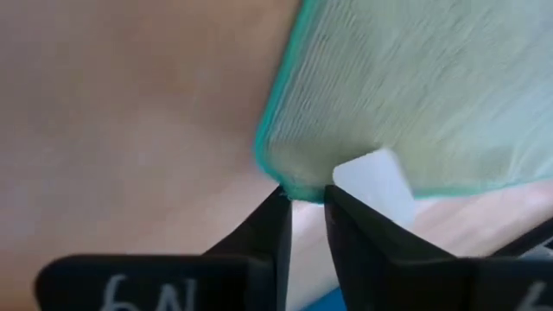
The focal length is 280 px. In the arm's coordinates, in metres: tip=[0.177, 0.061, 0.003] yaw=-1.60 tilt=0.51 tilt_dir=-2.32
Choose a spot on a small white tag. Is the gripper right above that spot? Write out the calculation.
Small white tag: pixel (373, 183)
Spot straight below the gripper: (285, 172)
Offset right in the picture: about 0.049 m
Offset up in the picture: about -0.021 m
Picture right, in the arm's axes = (cos(yaw), sin(yaw)) = (cos(-1.60), sin(-1.60)) = (-0.029, -1.000)
Picture up, in the arm's axes = (-sin(yaw), cos(yaw)) = (1.000, -0.029)
Move = offset right * picture right + offset up * picture up = 0.049 * (-0.029, -1.000) + (-0.021) * (1.000, -0.029) = (-0.022, -0.048) m
New position = tip + move = (0.177, 0.061) + (-0.022, -0.048) = (0.155, 0.013) m
Length of the move = sqrt((-0.022)^2 + (-0.048)^2) = 0.053 m
Lined up (within 0.02 m)? 0.053 >= 0.02, so no
